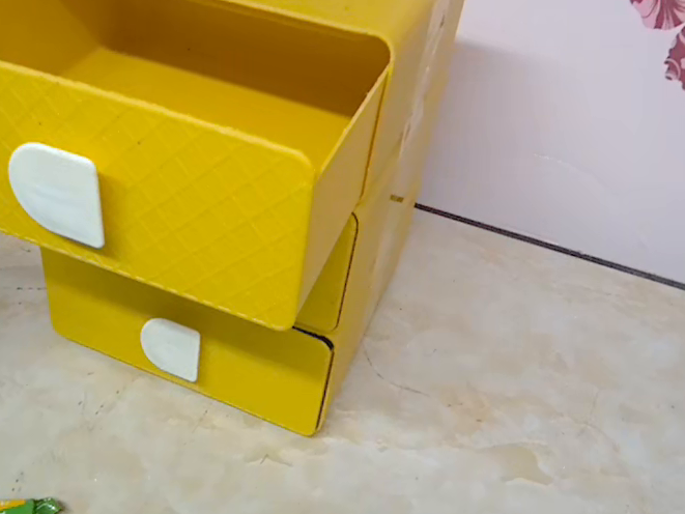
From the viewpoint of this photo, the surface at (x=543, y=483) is 41.6 centimeters away.
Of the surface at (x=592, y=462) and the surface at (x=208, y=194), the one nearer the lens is the surface at (x=208, y=194).
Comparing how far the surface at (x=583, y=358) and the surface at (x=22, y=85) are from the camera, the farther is the surface at (x=583, y=358).
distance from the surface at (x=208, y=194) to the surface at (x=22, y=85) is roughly 7.2 centimeters
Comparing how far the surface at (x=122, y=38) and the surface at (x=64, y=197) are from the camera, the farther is the surface at (x=122, y=38).
